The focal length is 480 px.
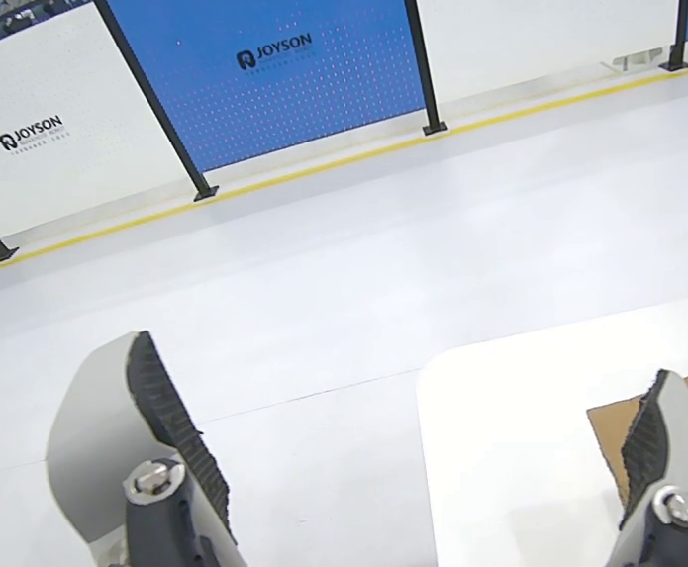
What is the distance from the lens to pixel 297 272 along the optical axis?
2.125 meters

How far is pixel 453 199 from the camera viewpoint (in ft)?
7.318

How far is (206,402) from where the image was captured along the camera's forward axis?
164.3 cm

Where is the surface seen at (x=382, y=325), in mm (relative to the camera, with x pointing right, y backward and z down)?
(137, -1690, 148)

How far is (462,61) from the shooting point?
2699 millimetres

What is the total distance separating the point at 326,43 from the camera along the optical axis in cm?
266.6

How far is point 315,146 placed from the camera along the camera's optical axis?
119.95 inches

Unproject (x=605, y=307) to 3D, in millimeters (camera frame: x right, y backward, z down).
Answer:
(844, -1446, 68)

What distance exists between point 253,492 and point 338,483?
249mm

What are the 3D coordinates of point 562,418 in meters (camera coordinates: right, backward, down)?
(0.189, -0.380, 0.115)

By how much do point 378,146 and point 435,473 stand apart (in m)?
2.781

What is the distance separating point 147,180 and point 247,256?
112.8 cm

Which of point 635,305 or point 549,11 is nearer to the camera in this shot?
point 635,305

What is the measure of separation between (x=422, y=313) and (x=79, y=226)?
2.525 metres

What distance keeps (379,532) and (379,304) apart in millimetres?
869

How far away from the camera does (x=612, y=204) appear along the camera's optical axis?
1.841 metres

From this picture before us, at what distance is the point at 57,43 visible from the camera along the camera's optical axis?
8.778 feet

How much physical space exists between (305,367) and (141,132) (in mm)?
1984

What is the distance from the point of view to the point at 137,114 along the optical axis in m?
2.878

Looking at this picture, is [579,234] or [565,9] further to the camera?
[565,9]
